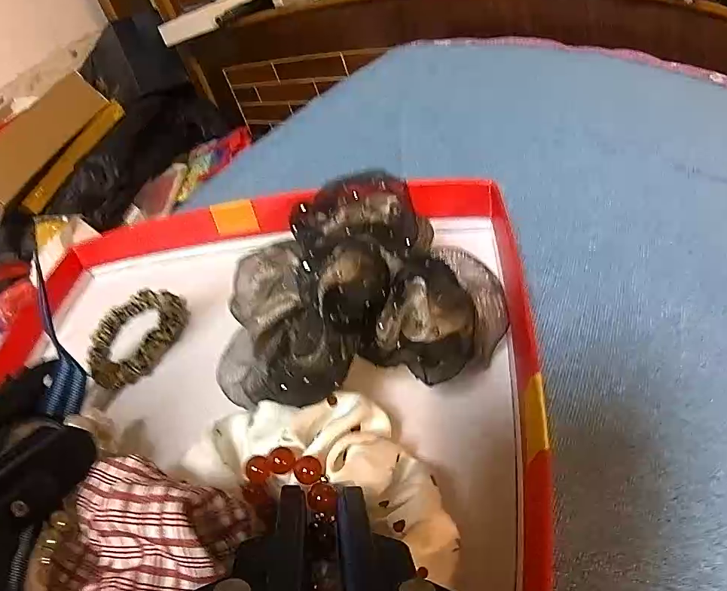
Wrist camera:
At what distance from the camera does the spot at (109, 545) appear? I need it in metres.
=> approx. 0.100 metres
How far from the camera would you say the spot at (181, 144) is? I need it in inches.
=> approx. 39.8 inches
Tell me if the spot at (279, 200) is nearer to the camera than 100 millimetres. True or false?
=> false
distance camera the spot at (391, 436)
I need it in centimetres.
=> approx. 13.9 centimetres
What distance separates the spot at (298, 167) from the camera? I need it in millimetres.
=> approx. 336 millimetres
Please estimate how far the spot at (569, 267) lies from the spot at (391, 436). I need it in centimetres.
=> approx. 12.1 centimetres
